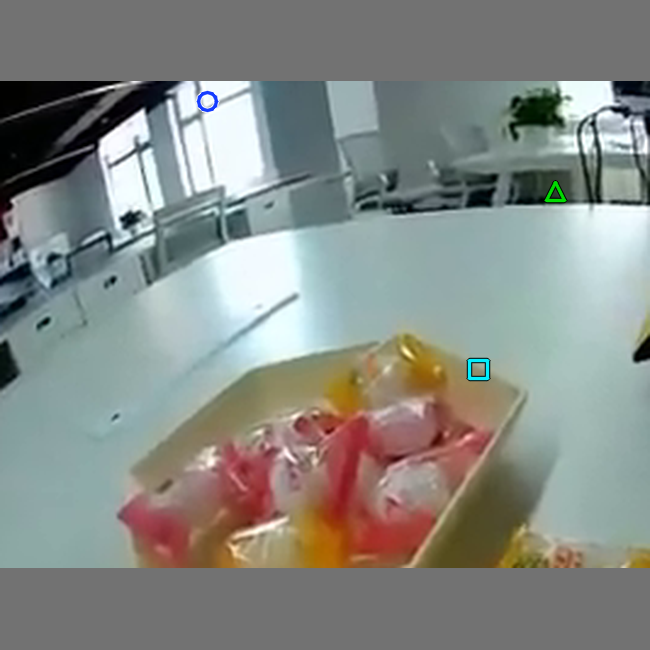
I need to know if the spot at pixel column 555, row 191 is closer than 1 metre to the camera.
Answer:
no
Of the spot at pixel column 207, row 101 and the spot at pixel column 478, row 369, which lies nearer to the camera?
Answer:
spot at pixel column 478, row 369
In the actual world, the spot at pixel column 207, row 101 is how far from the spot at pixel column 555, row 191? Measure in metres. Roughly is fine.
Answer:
4.5
